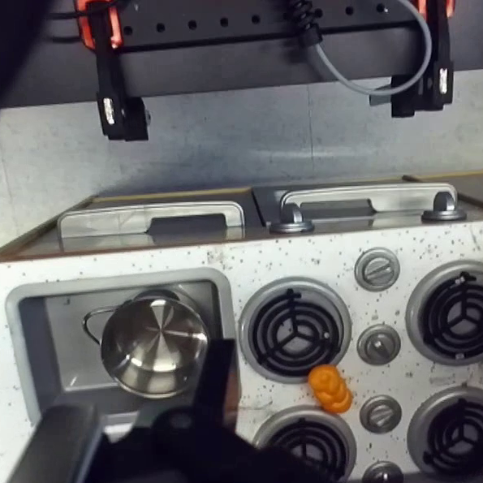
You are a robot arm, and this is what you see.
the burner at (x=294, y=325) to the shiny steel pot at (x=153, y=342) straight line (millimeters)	169
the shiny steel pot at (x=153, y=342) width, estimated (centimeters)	13.0
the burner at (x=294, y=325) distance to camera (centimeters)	70.6
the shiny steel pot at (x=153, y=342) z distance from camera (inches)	28.1
